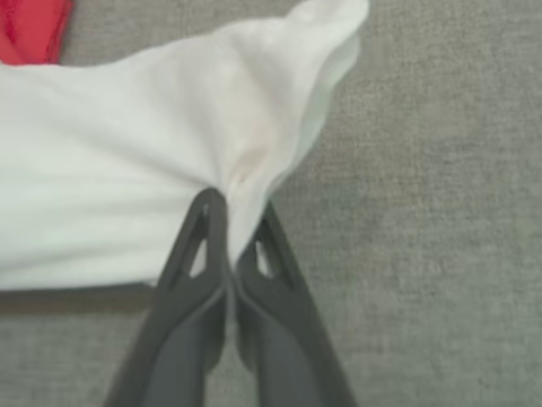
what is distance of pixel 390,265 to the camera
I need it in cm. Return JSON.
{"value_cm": 13.8}
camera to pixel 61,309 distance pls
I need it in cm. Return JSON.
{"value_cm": 15.0}
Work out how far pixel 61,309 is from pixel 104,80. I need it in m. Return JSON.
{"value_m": 0.065}
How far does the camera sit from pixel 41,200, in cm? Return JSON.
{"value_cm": 13.1}
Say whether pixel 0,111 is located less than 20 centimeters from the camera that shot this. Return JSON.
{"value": true}
